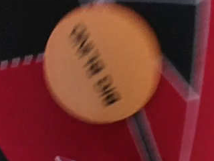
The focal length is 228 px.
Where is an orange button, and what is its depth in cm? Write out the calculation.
Pixel: (102, 63)
Edge pixels: (103, 3), (103, 123)
Span in the image = 123 - 3 = 120 px
Physical span ≈ 5.0 cm
Depth = focal length * physical span / span in the image = 228 * 5.0 / 120 = 9.5 cm
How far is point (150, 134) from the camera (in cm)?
10.0
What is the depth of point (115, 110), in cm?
9.6
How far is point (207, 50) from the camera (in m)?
0.08
